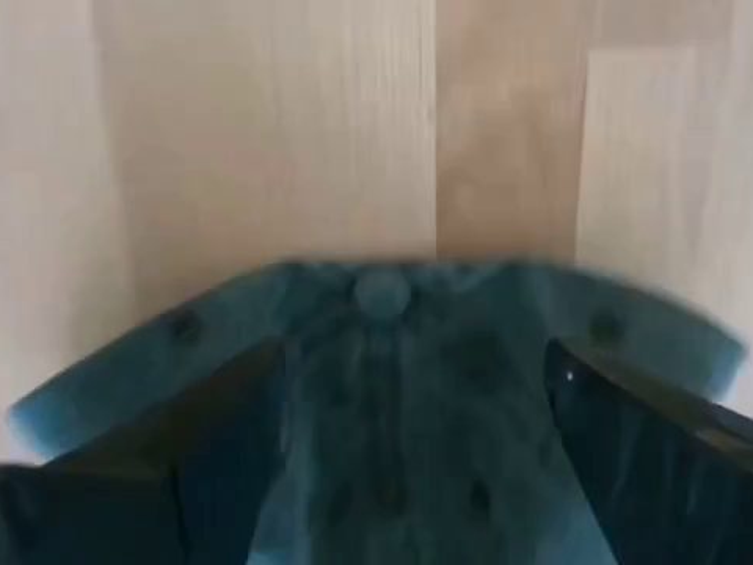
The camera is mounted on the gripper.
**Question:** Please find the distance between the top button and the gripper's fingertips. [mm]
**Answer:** 34

